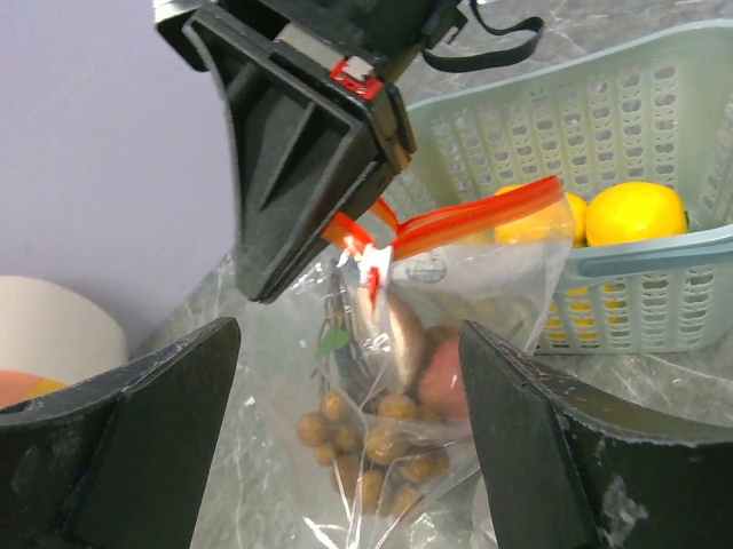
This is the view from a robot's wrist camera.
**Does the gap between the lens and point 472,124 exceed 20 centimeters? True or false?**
True

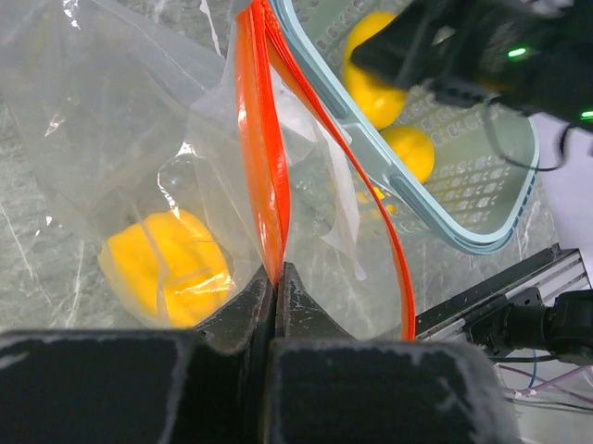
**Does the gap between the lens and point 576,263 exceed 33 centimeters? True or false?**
True

